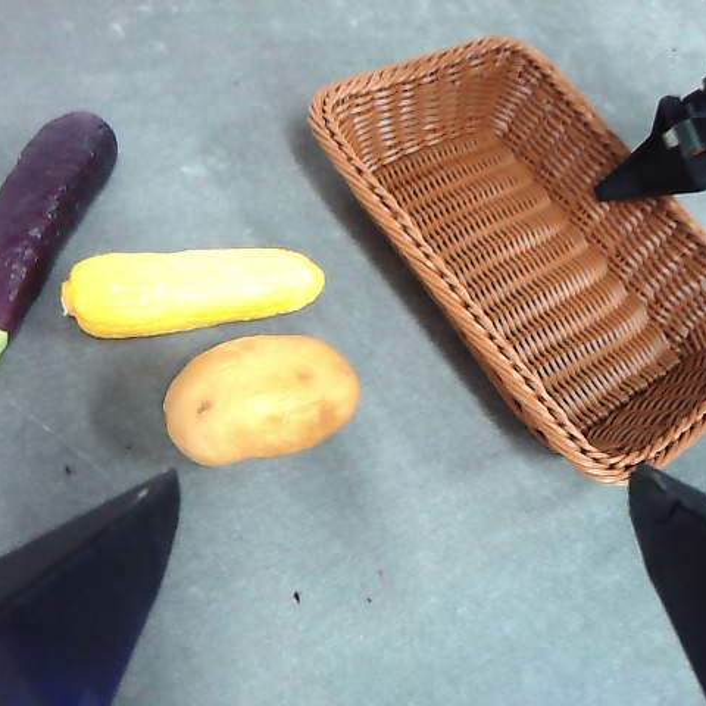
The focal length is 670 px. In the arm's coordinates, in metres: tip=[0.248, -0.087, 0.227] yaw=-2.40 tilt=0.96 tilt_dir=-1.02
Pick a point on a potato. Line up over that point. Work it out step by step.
Potato: at (261, 399)
Where the gripper would land: (287, 660)
Error right in the image ≈ -0.028 m
Error up in the image ≈ 0.100 m
Image right, in the arm's axes = (cos(yaw), sin(yaw)) = (cos(-2.40), sin(-2.40)) = (-0.737, -0.675)
Image up, in the arm's axes = (-sin(yaw), cos(yaw)) = (0.675, -0.737)
Move = error right × image right + error up × image up = -0.028 × (-0.737, -0.675) + 0.100 × (0.675, -0.737) = (0.088, -0.055) m
New position = tip + move = (0.248, -0.087) + (0.088, -0.055) = (0.336, -0.142) m
Distance to move = √(0.088² + (-0.055)²) = 0.104 m
Lined up before moving (within 0.02 m)? 0.104 ≥ 0.02, so no
